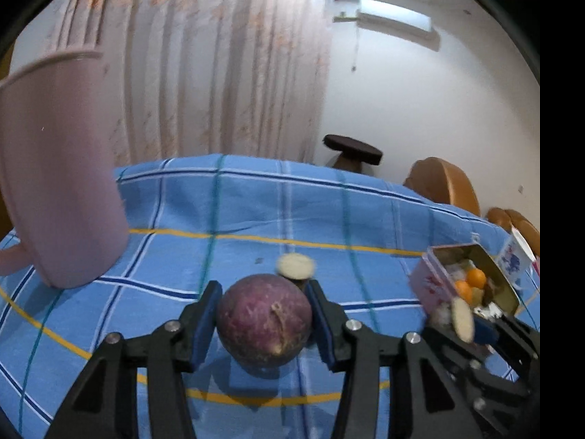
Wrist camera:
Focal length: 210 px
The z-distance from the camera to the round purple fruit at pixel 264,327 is 7.8 cm.
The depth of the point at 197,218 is 22.9 cm.
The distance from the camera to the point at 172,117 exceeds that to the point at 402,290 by 60.9 cm.
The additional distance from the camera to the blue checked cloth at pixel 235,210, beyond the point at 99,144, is 10.0 cm.
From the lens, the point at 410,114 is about 171.7 cm away.
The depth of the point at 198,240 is 21.3 cm.
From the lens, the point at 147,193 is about 23.7 cm away.
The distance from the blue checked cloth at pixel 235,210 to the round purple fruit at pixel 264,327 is 16.8 cm.
